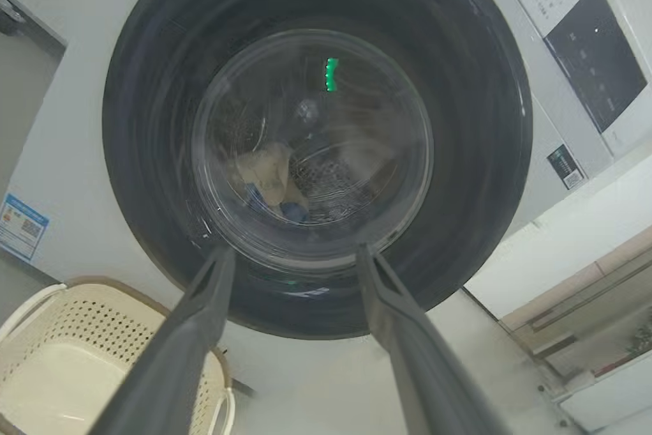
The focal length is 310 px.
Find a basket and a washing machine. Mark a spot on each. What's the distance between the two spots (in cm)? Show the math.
Basket: pixel (71, 340), depth ≈ 44.4 cm
Washing machine: pixel (420, 127), depth ≈ 36.8 cm
Gap in the image plane ≈ 55.6 cm
Depth gap = 44.4 - 36.8 = 7.6 cm
Straight-line distance = √(gap in the image plane² + depth gap²) = √(55.6² + 7.6²) = 56.1 cm
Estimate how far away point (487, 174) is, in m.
0.35
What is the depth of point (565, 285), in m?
2.81
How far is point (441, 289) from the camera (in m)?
0.40
